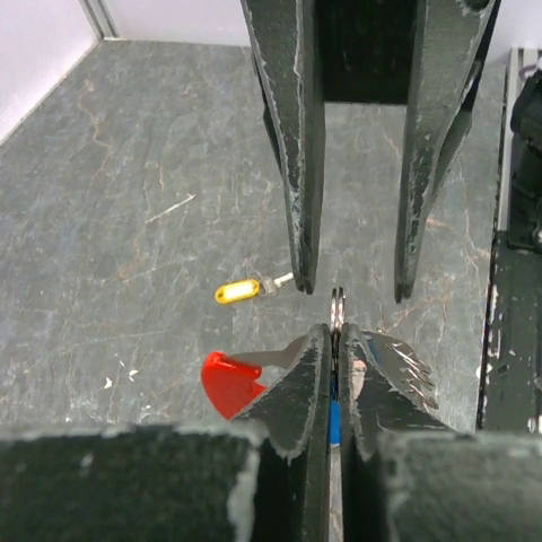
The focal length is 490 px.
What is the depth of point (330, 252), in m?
0.551
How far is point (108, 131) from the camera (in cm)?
70.9
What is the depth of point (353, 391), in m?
0.095
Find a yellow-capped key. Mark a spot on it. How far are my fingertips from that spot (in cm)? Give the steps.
Where the fingertips would meet: pixel (335, 333), depth: about 14.9 cm
Yellow-capped key: pixel (239, 290), depth: about 52.1 cm
Ahead = object depth - fingertip depth = 52.1 - 14.9 = 37.2 cm
Right of the fingertips: about -10.7 cm
Down from the fingertips: about 0.1 cm
Distance = sqrt(ahead^2 + right^2 + down^2) = sqrt(37.2^2 + (-10.7)^2 + 0.1^2) = 38.7 cm
